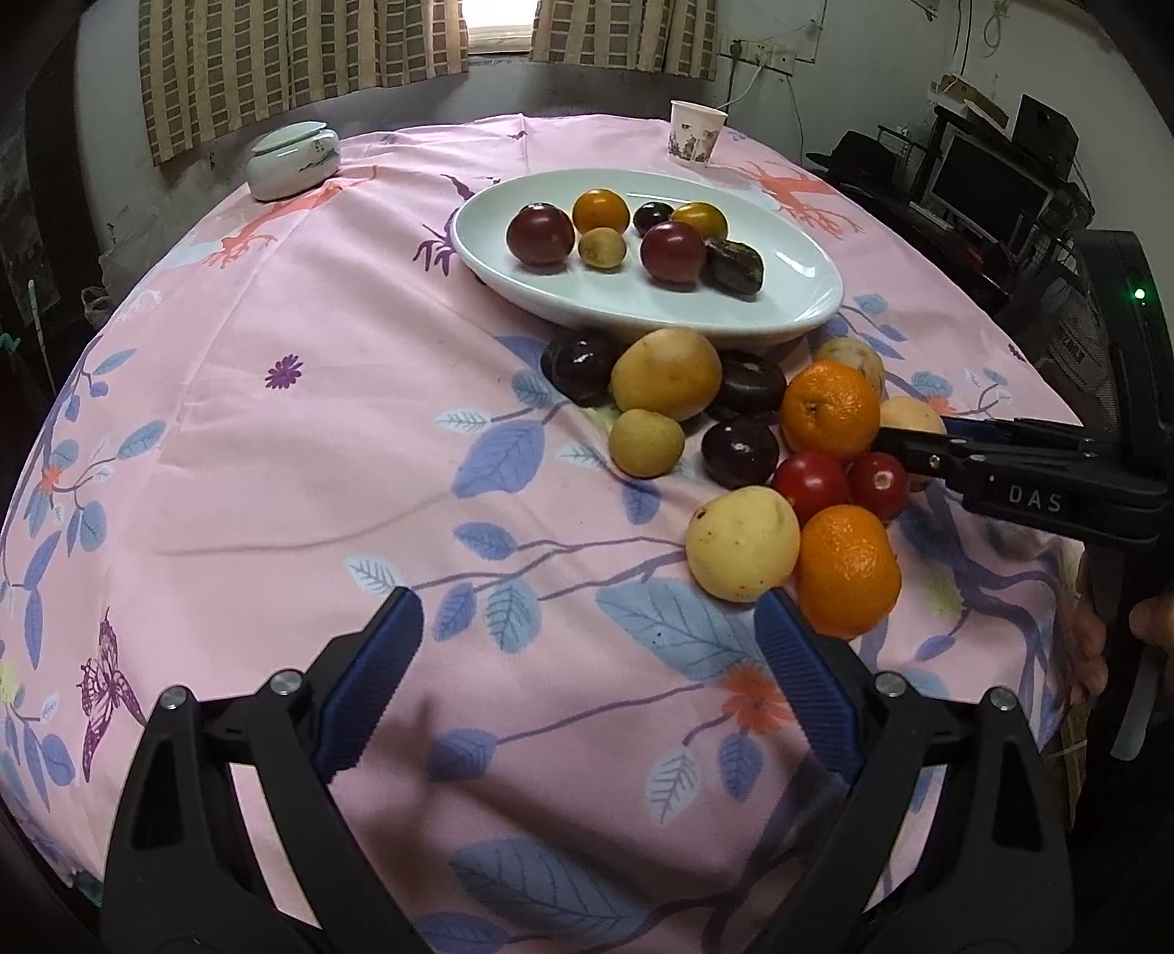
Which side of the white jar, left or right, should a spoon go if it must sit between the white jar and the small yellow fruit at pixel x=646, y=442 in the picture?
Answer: right
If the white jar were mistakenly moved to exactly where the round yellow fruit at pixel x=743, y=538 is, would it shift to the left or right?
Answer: right
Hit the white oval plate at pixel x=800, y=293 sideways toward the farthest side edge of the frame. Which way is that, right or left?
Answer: left
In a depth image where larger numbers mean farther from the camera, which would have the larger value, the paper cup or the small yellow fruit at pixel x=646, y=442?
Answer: the paper cup
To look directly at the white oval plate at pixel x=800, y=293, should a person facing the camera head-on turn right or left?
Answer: left
